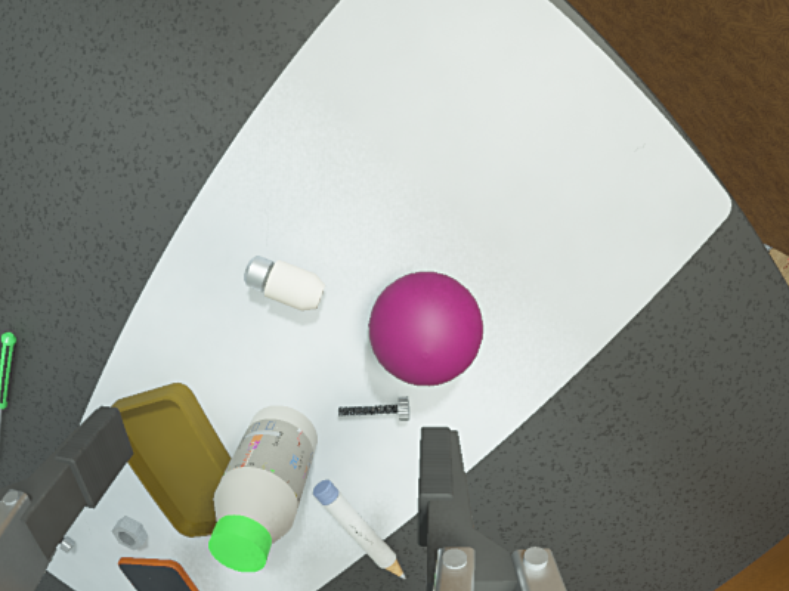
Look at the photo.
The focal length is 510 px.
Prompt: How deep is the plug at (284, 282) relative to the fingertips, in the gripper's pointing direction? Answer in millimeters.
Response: 130mm

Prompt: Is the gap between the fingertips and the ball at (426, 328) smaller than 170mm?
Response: yes

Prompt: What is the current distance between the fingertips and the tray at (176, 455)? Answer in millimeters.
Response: 236mm

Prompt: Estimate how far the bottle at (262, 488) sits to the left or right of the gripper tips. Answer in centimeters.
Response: 4cm left

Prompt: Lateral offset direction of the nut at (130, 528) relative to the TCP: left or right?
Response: left

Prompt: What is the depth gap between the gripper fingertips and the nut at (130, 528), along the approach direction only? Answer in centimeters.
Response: 14cm

